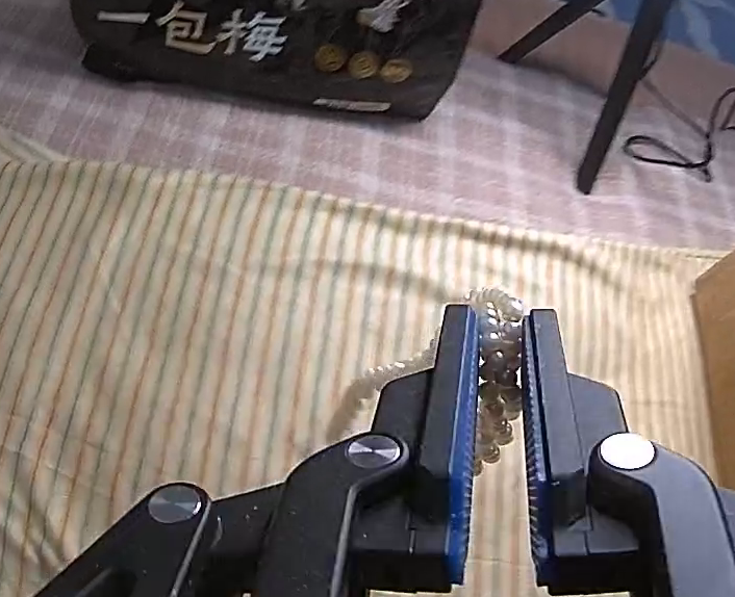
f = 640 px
Operator: Okay, how far behind the point at x=37, y=461 does the point at x=512, y=479 sit? Use centimetres.
Robot: 5.2 cm
Operator: What is the depth value of the striped cloth @ x=25, y=340? Use centimetres.
Robot: 27.7 cm
Operator: Report the point-to-point distance between the striped cloth @ x=25, y=340 and the bed @ x=389, y=132. Use centimetres.
Robot: 25.3 cm
Operator: The bed @ x=389, y=132: less than 19 cm from camera?
Robot: no
Operator: is the camera less than 15 cm away from the point at x=48, y=489
Robot: no
Operator: From the camera, how far is the point at x=555, y=459? Use centimetres.
Robot: 8.4 cm
Operator: Quick one: how much further out is the point at x=579, y=169 than the point at x=106, y=48? Use centimetres.
Robot: 8.8 cm
Operator: Checking: how far is the point at x=635, y=224 from my camera right now? Use centimetres.
Robot: 41.3 cm
